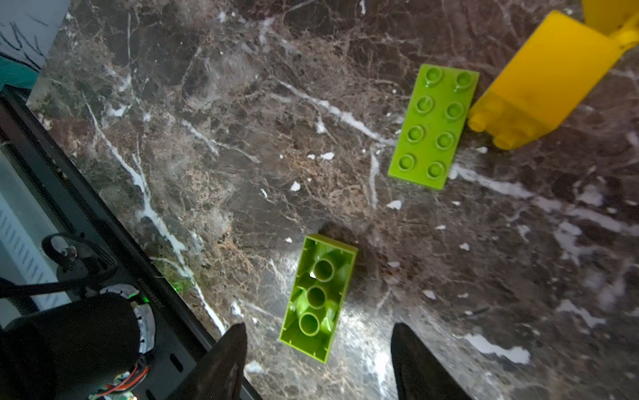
Q: Sweeping a vertical line from the image's left edge toward its right, would it reach the yellow brick located at <542, 80> before the upturned green brick located at <318, 298>? Return JSON.
A: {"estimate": "no"}
Q: If your gaze crosses the photo side to side and lands on the upturned green brick located at <318, 298> earlier than the yellow brick located at <542, 80>, which edge is it heading toward, left or right? Return JSON.
A: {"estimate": "right"}
Q: Does a band rising from the image's bottom edge touch the upturned green brick located at <318, 298> before it touches the yellow brick located at <542, 80>? Return JSON.
A: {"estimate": "yes"}
